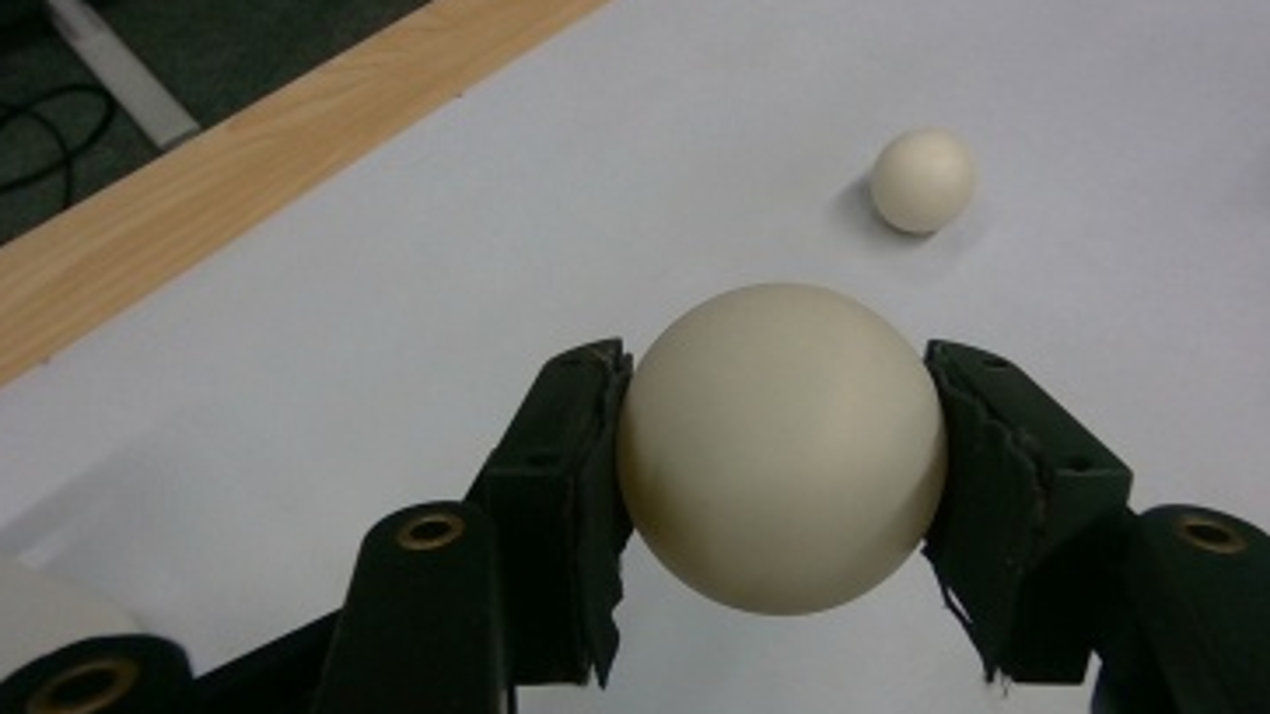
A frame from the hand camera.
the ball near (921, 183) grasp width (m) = 0.038
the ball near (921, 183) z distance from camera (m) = 0.286
